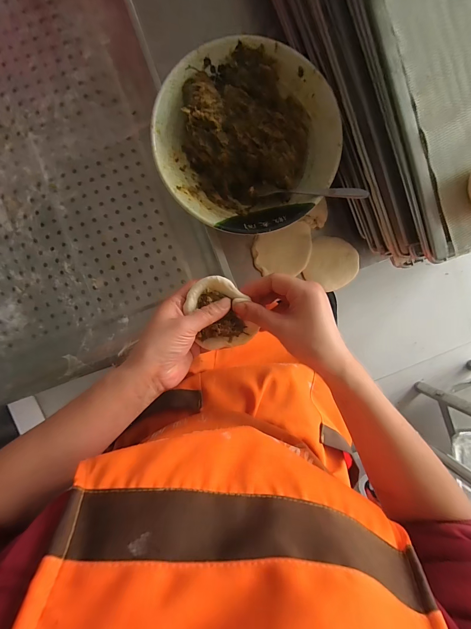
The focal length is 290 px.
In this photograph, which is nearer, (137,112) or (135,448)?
(135,448)

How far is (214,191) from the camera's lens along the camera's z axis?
1.228 ft

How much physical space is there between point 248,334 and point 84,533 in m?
0.209

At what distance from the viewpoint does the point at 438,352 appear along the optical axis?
3.961ft

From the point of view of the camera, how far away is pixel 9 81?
377mm

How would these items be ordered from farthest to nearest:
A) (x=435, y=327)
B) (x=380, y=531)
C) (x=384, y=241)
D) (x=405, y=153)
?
(x=435, y=327) → (x=384, y=241) → (x=405, y=153) → (x=380, y=531)

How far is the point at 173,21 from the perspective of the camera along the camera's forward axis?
0.396 metres

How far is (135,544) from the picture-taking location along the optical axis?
0.162m

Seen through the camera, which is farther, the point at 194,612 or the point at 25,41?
the point at 25,41

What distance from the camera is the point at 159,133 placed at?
0.337m

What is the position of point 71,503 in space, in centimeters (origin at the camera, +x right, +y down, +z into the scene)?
(-10.4, 12.0, 18.3)

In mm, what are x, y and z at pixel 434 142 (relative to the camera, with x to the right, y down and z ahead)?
(197, -169, 284)

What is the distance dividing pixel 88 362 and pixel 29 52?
1.353ft

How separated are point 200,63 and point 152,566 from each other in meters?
0.464

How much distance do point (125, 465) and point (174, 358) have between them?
3.81 inches

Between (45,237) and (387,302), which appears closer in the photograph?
(45,237)

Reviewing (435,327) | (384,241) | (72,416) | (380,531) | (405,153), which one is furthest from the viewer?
(435,327)

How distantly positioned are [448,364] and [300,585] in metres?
1.395

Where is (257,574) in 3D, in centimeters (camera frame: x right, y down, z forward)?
(1.2, 13.8, 15.3)

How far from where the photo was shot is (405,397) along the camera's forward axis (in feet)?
4.002

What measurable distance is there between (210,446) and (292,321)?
132 millimetres

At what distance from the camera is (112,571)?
0.151 m

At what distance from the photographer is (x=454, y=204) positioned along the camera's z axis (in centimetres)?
29.1
